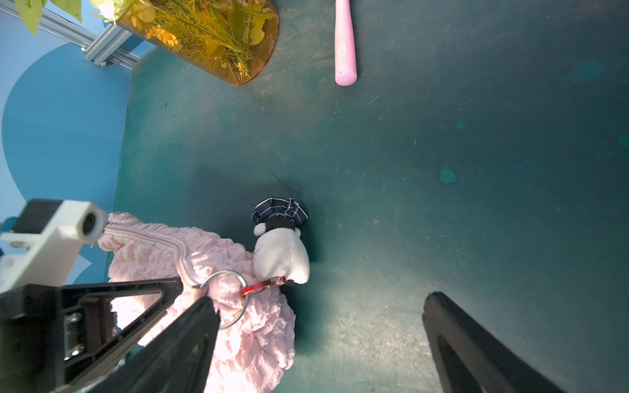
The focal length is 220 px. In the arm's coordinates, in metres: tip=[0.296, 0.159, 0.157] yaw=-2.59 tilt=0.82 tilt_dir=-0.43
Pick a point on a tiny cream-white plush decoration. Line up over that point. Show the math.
Tiny cream-white plush decoration: pixel (280, 253)
Spot straight below the gripper: (392, 265)
Gap right in the picture ~ -0.097 m
Gap up in the picture ~ 0.010 m
Picture right, in the arm's axes = (cos(yaw), sin(yaw)) = (cos(-2.59), sin(-2.59)) = (-0.852, -0.524)
Picture up, in the arm's axes = (-sin(yaw), cos(yaw)) = (0.524, -0.852)
Move = gap right * picture right + gap up * picture up = -0.097 * (-0.852, -0.524) + 0.010 * (0.524, -0.852) = (0.088, 0.042) m
Goal = tip + move = (0.296, 0.159) + (0.088, 0.042) = (0.384, 0.201) m
Length of the move = sqrt(0.088**2 + 0.042**2) = 0.098 m
Lined up before the move (within 0.02 m)? 0.098 >= 0.02, so no
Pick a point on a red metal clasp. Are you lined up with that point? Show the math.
Red metal clasp: pixel (263, 286)
Spot straight below the gripper: (392, 265)
Gap right in the picture ~ -0.105 m
Gap up in the picture ~ -0.018 m
Picture right, in the arm's axes = (cos(yaw), sin(yaw)) = (cos(-2.59), sin(-2.59)) = (-0.852, -0.524)
Picture up, in the arm's axes = (-sin(yaw), cos(yaw)) = (0.524, -0.852)
Move = gap right * picture right + gap up * picture up = -0.105 * (-0.852, -0.524) + (-0.018) * (0.524, -0.852) = (0.080, 0.070) m
Goal = tip + move = (0.296, 0.159) + (0.080, 0.070) = (0.376, 0.229) m
Length of the move = sqrt(0.080**2 + 0.070**2) = 0.106 m
Lined up (within 0.02 m)? 0.106 >= 0.02, so no
